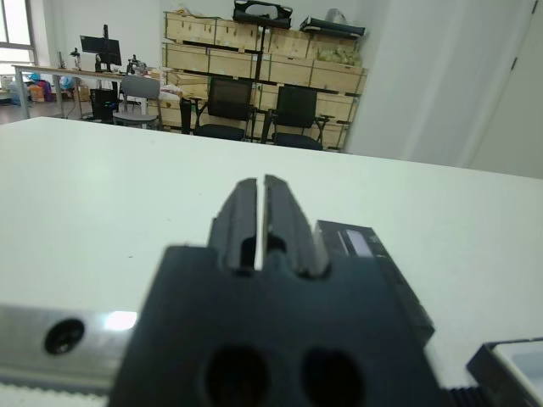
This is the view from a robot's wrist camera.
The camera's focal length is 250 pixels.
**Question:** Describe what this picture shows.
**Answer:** A dark gripper points out over a large white tabletop, with office chairs, a stack of light wooden boxes and a desk with a monitor in the room behind.

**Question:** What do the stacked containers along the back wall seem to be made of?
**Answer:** They seem to be made of light-coloured wood.

**Question:** What is the distance between the white bench at pixel (x=101, y=170) and the surface at (x=162, y=110), measured point to point in meters? A rough figure will do. Number only.
**Answer:** 2.5

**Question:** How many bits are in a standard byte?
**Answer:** Eight bits

**Question:** Could you estimate how far the surface at (x=470, y=214) is from the camera in meters? A rough figure will do. Number only.
**Answer:** 0.4

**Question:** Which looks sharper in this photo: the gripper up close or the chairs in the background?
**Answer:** The chairs in the background look sharper, while the gripper up close is blurry.

**Question:** Give me the range from the camera to the surface at (x=136, y=28). Give it in meters. A rough figure will do. Number only.
**Answer:** 3.0

**Question:** Would you say the surface at (x=509, y=200) or the white bench at pixel (x=101, y=170) is farther from the camera?
**Answer:** surface at (x=509, y=200)

